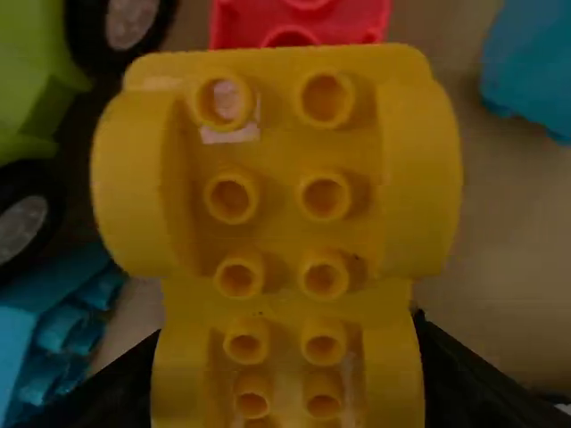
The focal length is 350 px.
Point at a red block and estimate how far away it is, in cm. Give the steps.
Location: (299, 18)
Edges: (210, 24), (387, 24)
Span in the image = 387 − 210 = 177 px
Actual span ≈ 3.4 cm
Depth = focal length × actual span / span in the image = 350 × 3.4 / 177 = 6.7 cm
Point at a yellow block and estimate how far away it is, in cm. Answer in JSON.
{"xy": [277, 178], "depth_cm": 5.9}
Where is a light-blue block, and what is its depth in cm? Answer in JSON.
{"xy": [45, 331], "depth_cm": 7.4}
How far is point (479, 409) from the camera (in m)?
0.06
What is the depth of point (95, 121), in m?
0.09
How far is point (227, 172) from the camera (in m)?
0.06
